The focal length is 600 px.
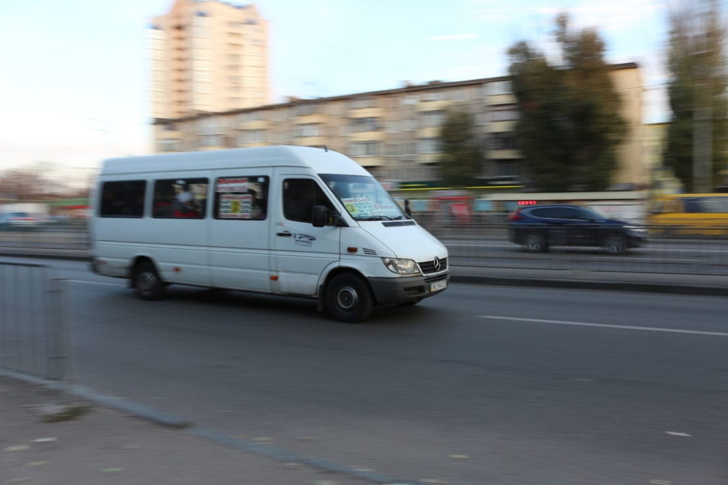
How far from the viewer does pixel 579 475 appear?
3506mm

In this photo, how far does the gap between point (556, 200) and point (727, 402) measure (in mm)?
36673

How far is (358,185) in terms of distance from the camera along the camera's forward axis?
868 cm

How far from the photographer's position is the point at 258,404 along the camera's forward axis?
486 cm

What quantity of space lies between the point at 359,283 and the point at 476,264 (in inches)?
256

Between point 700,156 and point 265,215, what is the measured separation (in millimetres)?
38713

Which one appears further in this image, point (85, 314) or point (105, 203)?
point (105, 203)

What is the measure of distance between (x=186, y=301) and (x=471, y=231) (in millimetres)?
6865

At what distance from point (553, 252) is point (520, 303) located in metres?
3.36

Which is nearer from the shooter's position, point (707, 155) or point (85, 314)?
point (85, 314)

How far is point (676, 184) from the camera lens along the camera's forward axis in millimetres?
43938

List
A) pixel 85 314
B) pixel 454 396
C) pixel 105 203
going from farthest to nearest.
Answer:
pixel 105 203 → pixel 85 314 → pixel 454 396

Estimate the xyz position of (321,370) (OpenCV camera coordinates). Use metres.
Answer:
(-0.42, 1.25, 5.87)

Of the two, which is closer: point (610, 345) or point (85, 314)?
point (610, 345)

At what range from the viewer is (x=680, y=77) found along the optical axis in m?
38.7

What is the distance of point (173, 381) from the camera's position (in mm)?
5508

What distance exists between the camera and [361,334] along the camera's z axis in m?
7.43

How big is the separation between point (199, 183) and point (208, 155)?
47 centimetres

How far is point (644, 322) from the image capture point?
8.16 m

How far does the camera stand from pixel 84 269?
53.3 feet

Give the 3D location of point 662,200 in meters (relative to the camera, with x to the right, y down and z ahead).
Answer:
(12.45, -1.74, 25.06)

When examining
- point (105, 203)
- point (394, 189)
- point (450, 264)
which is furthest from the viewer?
point (394, 189)

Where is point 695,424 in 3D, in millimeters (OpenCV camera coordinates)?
(2374, 1303, 4297)
